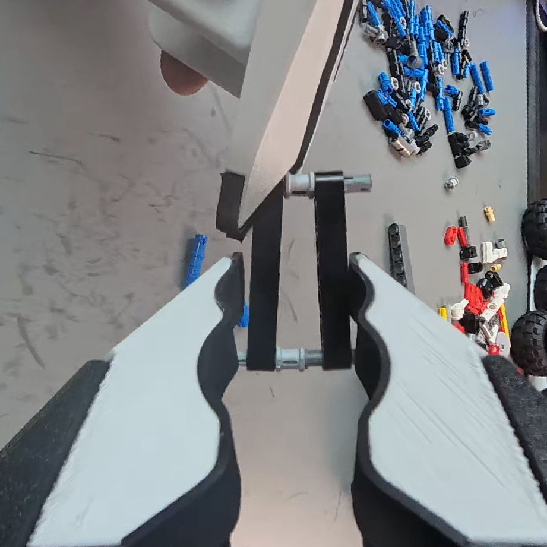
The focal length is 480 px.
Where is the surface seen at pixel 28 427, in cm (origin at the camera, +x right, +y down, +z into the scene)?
(-4.0, 2.6, 8.0)

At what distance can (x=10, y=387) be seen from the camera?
149 mm

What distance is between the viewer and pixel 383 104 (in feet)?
0.938

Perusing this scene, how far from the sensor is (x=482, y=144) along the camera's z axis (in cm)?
37.4

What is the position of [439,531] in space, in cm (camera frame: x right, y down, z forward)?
(2.3, 3.5, 6.1)

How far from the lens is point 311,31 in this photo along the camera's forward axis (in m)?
0.109

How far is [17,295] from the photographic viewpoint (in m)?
0.154

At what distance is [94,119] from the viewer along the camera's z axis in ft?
0.580

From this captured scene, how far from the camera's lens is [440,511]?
0.063 metres

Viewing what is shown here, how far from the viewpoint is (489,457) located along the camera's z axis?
0.070 m

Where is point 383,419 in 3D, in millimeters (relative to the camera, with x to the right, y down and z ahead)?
(19, 25, 78)

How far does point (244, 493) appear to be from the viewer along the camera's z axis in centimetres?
20.1
